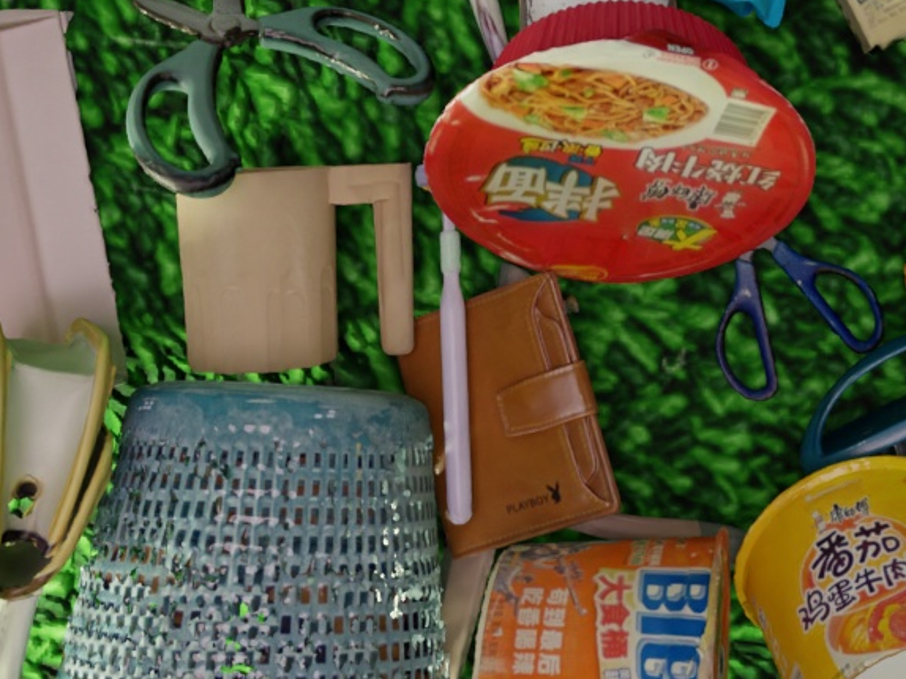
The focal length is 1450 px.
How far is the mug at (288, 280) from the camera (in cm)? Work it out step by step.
Endpoints: (180, 268), (413, 268)
Physical span ≈ 12.4 cm
Span in pixels = 413 - 180 = 233 px
Depth = focal length · physical span / span in pixels = 1450 · 12.4 / 233 = 77.2 cm
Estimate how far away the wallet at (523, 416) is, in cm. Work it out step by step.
Endpoints: (474, 296), (537, 536)
Physical span ≈ 13.2 cm
Span in pixels = √((537 - 474)² + (536 - 296)²) = 248 px
Depth = focal length · physical span / span in pixels = 1450 · 13.2 / 248 = 77.2 cm
